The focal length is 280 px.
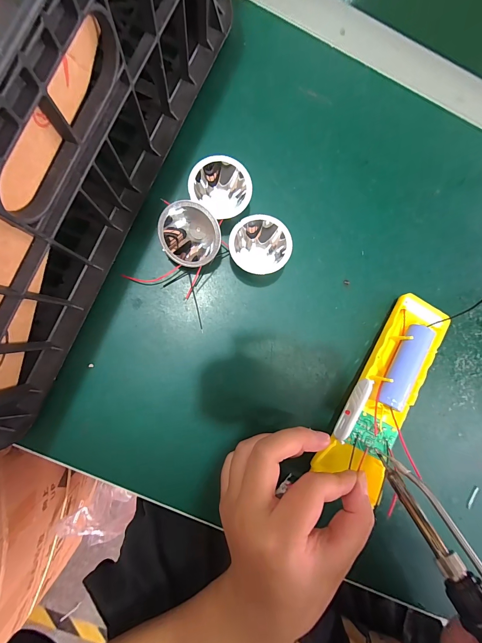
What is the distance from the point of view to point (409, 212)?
9.46 inches

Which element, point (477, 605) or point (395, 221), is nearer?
point (477, 605)

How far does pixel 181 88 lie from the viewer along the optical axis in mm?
214

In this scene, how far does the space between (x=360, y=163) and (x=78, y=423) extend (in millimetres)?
310

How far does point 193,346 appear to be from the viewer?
0.220m

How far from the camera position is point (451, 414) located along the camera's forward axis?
235 mm

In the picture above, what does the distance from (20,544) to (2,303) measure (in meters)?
0.488

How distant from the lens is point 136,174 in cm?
20.8

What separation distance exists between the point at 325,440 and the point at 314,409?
4.7cm

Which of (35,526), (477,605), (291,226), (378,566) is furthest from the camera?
(35,526)

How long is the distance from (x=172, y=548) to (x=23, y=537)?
0.313 m

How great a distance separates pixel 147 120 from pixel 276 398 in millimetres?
240

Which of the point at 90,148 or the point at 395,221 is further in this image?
the point at 395,221

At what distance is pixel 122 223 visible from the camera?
20.6 cm

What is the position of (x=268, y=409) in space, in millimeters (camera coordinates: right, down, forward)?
(23, 72, 227)

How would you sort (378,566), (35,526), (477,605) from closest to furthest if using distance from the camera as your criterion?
(477,605), (378,566), (35,526)

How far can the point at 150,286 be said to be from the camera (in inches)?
8.55

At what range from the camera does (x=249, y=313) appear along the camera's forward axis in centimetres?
22.6

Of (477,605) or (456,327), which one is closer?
(477,605)

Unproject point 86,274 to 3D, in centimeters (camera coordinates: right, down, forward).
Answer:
(-11.3, -3.4, 20.3)

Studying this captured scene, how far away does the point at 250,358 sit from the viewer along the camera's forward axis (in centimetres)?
22.6

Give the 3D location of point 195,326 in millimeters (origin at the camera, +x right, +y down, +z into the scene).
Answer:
(-37, 4, 220)

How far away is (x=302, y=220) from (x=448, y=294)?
0.140 m
